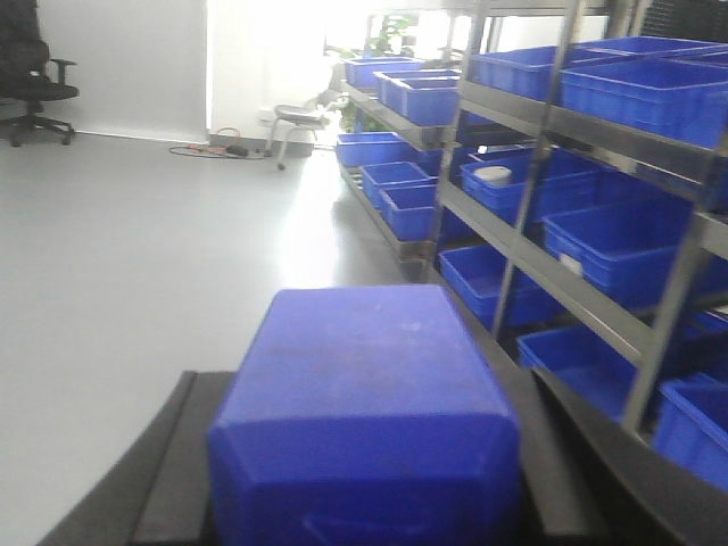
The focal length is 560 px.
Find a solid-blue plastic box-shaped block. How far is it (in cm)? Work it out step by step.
Position in the image: (365, 427)
Edges: (217, 415), (514, 415)
Span in the image = 514 − 217 = 297 px
Actual span ≈ 3.9 cm
Distance from the camera = focal length × actual span / span in the image = 560 × 3.9 / 297 = 7.4 cm
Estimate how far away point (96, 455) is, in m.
1.406
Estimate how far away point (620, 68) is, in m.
1.612
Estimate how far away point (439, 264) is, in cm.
234.8
